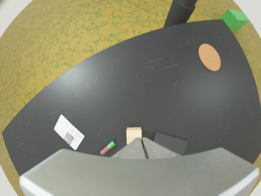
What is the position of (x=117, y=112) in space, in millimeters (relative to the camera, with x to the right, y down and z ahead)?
(-29, 31, 232)

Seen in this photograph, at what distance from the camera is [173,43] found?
24.2 centimetres

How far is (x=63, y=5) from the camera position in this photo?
41.84 inches

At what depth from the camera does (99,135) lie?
22.8 centimetres

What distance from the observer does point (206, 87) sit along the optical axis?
0.231 metres

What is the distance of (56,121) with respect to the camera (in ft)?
0.764

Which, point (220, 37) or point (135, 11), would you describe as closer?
point (220, 37)

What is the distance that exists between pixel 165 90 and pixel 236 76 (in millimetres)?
299

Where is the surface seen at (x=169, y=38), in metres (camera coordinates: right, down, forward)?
(0.108, -0.164, 0.243)

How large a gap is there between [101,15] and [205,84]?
1.384 m

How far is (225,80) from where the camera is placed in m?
0.231

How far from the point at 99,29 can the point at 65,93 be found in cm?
107.6

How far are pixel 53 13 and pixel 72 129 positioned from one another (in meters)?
2.126

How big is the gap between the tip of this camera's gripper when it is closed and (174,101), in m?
0.156

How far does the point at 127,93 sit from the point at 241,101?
15.67 inches

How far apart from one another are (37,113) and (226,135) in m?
0.593

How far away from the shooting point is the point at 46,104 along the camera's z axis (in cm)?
23.7

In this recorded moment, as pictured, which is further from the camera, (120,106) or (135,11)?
(135,11)

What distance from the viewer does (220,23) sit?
0.818ft

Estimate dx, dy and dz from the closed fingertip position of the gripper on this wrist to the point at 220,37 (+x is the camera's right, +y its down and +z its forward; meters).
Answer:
(0.322, -0.272, 0.133)

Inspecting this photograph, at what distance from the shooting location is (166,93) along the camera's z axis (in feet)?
0.763

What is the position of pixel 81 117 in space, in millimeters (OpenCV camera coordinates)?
(-117, 47, 232)

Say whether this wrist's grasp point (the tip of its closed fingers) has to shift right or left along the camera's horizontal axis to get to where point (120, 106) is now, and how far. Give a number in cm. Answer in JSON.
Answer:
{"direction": "left", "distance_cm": 3.5}
